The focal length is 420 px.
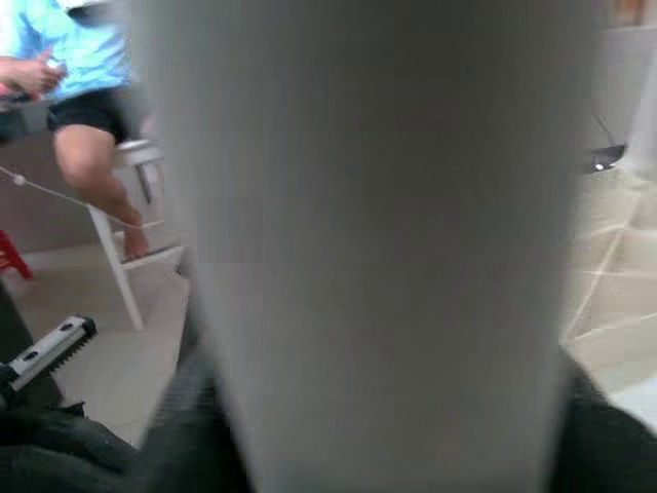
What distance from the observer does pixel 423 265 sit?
4.8 cm

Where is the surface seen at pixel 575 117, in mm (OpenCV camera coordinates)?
(26, -13, 43)

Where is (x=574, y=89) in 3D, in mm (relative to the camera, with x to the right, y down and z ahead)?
(25, -16, 42)

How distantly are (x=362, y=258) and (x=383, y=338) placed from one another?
12 mm

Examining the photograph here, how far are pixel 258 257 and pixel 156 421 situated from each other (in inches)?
1.26

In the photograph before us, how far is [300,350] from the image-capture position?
5.6cm

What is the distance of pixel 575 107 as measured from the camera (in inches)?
1.68

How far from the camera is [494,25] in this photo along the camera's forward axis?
0.127 feet

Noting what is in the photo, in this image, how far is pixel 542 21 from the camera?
1.55 inches

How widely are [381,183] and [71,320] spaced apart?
0.675ft

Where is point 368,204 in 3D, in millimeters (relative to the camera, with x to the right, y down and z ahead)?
(4, -4, 46)

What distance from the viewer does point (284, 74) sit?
0.04 metres

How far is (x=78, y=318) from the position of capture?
0.656 ft

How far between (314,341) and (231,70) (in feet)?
0.11

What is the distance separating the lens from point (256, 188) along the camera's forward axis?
0.05m

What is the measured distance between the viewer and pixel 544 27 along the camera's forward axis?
4.0 cm

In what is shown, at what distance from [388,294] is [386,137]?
19 millimetres
